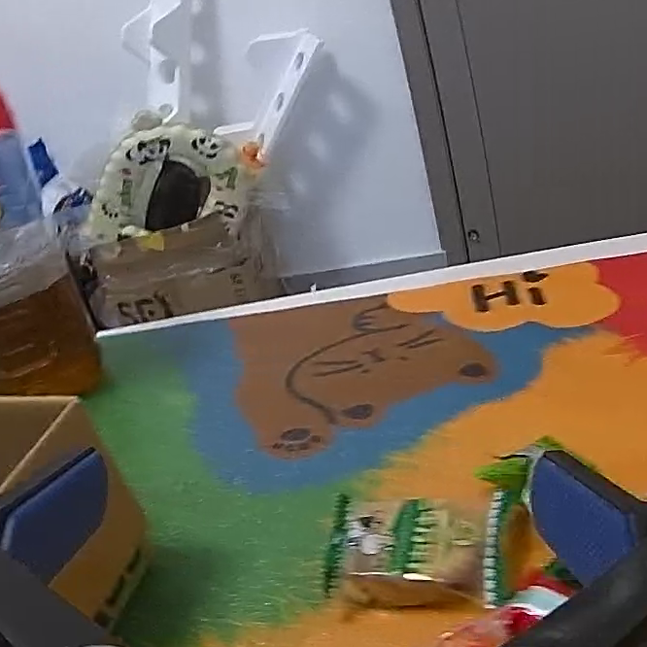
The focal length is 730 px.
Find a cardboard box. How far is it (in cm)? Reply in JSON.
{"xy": [199, 266], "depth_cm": 177.6}
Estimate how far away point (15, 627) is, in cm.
6.1
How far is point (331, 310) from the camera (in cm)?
54.3
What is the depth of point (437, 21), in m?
1.759
